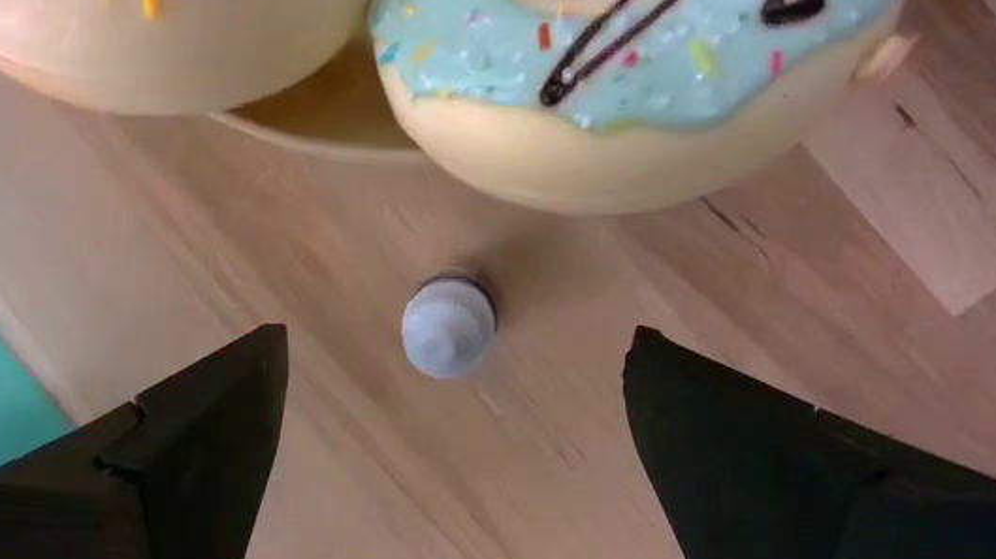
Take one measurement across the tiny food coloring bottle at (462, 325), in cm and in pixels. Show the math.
Actual size ≈ 1.8 cm
Opposite edges: (401, 325), (498, 325)
Size in pixels = 498 - 401 = 97 px
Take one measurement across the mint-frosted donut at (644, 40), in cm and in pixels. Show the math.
Actual size ≈ 7.1 cm
Opposite edges: (377, 62), (899, 62)
Size in pixels = 899 - 377 = 522 px
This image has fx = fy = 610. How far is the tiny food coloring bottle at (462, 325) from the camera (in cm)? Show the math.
Depth = focal length * actual size / size in pixels = 610 * 1.8 / 97 = 11.3 cm
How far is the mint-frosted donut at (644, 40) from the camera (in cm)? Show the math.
Depth = focal length * actual size / size in pixels = 610 * 7.1 / 522 = 8.3 cm
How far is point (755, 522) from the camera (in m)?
0.073
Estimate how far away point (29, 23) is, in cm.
8.8
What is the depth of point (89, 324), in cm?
16.0
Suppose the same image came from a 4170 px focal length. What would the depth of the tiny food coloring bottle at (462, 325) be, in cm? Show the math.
Depth = focal length * actual size / size in pixels = 4170 * 1.8 / 97 = 77.4 cm
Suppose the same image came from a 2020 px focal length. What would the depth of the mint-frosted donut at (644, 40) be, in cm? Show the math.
Depth = focal length * actual size / size in pixels = 2020 * 7.1 / 522 = 27.5 cm
